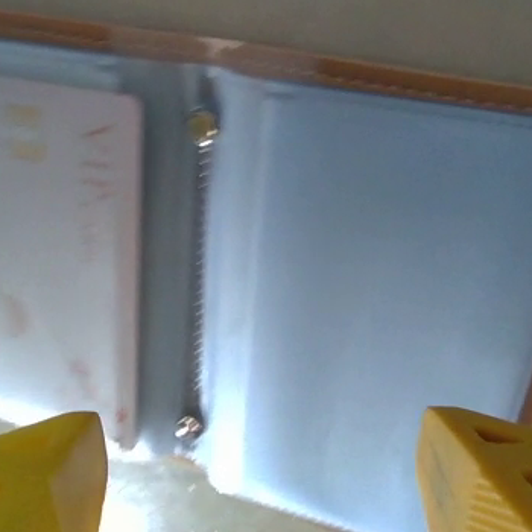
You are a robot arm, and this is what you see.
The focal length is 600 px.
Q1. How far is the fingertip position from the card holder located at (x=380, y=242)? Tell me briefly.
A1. Roughly 4.0 cm.

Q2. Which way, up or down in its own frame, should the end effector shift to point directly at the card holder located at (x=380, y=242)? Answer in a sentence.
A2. Shift up.

